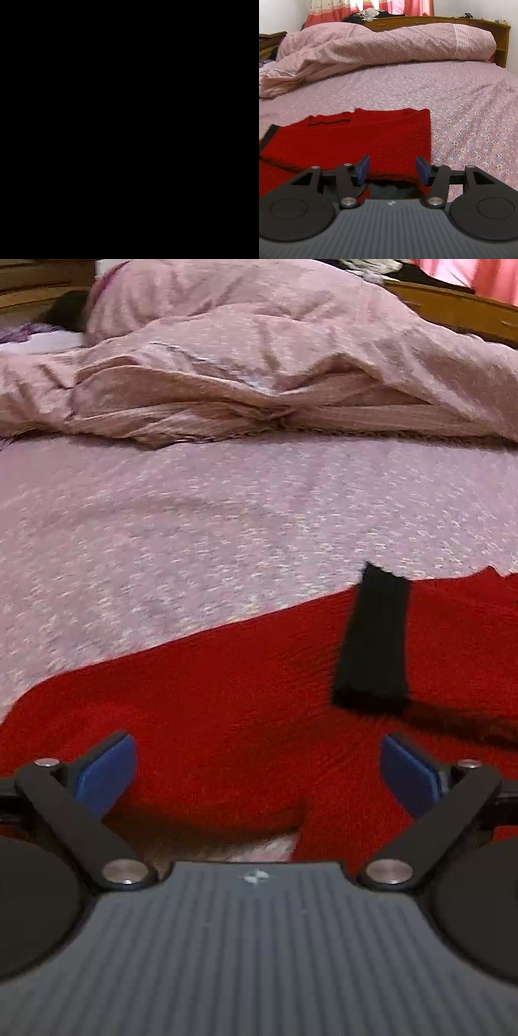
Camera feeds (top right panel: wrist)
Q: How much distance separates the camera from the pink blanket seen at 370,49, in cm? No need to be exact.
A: Maybe 59 centimeters.
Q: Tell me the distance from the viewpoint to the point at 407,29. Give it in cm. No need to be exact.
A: 63 centimeters from the camera.
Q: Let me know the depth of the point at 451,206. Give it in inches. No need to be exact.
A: 2 inches or so.
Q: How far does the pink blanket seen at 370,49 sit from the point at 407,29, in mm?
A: The distance is about 241 millimeters.
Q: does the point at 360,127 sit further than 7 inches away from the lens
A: yes
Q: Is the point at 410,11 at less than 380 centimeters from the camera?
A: yes
